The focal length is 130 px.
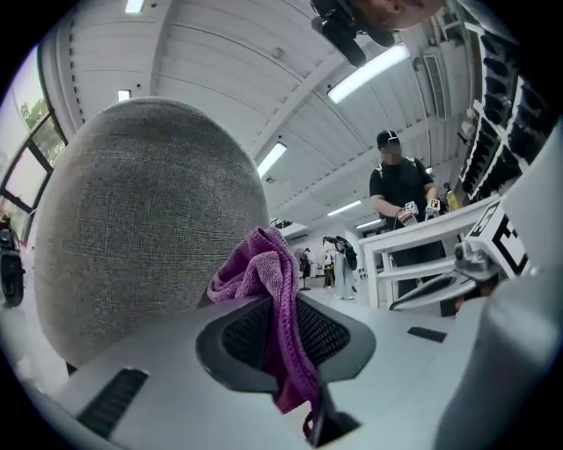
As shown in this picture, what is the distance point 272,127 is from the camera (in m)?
1.86

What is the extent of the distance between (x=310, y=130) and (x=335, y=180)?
1.56 metres

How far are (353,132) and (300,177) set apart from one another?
1625mm

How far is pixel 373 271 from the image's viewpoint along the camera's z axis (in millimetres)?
674

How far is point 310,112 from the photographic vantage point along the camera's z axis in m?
1.71

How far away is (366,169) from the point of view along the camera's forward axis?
115.27 inches

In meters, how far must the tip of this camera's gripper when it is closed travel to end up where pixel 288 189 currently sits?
3.88

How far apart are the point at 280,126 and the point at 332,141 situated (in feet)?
3.71

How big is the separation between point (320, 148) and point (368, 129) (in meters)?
1.00

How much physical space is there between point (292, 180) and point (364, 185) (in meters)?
2.23

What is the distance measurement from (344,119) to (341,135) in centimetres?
34.5

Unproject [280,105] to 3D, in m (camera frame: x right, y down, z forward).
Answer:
(-0.024, -1.818, 1.611)

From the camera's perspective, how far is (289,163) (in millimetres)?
2851

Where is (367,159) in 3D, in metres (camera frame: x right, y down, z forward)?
(1.894, -1.475, 2.481)

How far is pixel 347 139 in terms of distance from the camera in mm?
2183

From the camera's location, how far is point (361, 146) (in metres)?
2.31

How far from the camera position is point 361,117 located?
5.579 feet

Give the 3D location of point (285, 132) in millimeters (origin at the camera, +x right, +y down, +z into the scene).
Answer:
(65, -1658, 2072)

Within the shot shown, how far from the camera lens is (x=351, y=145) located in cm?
231.3
